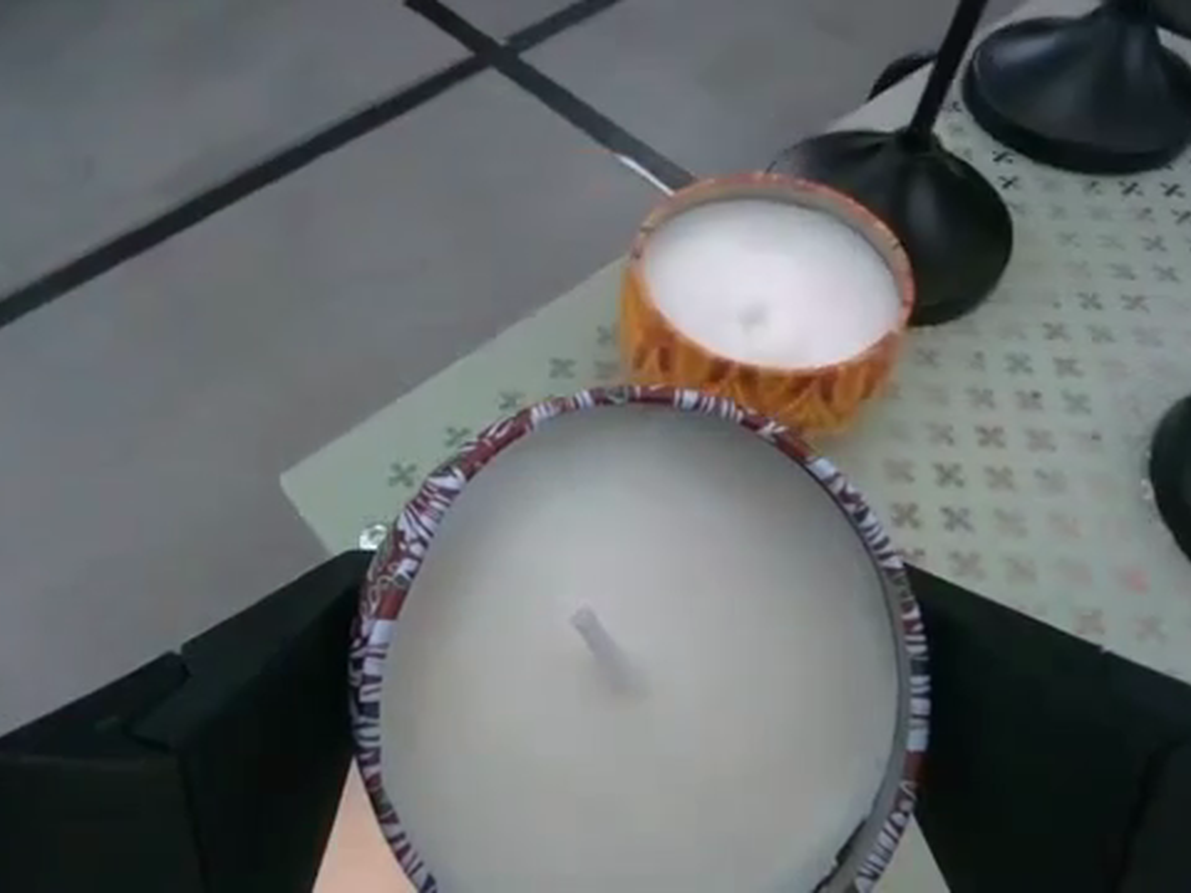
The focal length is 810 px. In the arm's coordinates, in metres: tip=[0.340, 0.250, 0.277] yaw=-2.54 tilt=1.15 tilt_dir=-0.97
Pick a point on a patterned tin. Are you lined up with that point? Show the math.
Patterned tin: at (638, 658)
Where the gripper would land if lowered vertically: (616, 593)
Gap right in the picture ≈ 0.001 m
Gap up in the picture ≈ -0.018 m
Picture right, in the arm's axes = (cos(yaw), sin(yaw)) = (cos(-2.54), sin(-2.54)) = (-0.824, -0.566)
Picture up, in the arm's axes = (-sin(yaw), cos(yaw)) = (0.566, -0.824)
Move = gap right × picture right + gap up × picture up = 0.001 × (-0.824, -0.566) + (-0.018) × (0.566, -0.824) = (-0.011, 0.014) m
Target = tip + move = (0.340, 0.250) + (-0.011, 0.014) = (0.329, 0.264) m
Distance to move = √((-0.011)² + 0.014²) = 0.018 m
Lined up (within 0.02 m)? 0.018 < 0.02, so yes
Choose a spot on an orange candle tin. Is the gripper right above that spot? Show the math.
Orange candle tin: at (765, 296)
Where the gripper would land if lowered vertically: (616, 593)
Gap right in the picture ≈ 0.039 m
Gap up in the picture ≈ 0.086 m
Picture right, in the arm's axes = (cos(yaw), sin(yaw)) = (cos(-2.54), sin(-2.54)) = (-0.824, -0.566)
Picture up, in the arm's axes = (-sin(yaw), cos(yaw)) = (0.566, -0.824)
Move = gap right × picture right + gap up × picture up = 0.039 × (-0.824, -0.566) + 0.086 × (0.566, -0.824) = (0.017, -0.093) m
Target = tip + move = (0.340, 0.250) + (0.017, -0.093) = (0.357, 0.157) m
Distance to move = √(0.017² + (-0.093)²) = 0.095 m
Lined up (within 0.02 m)? 0.095 ≥ 0.02, so no
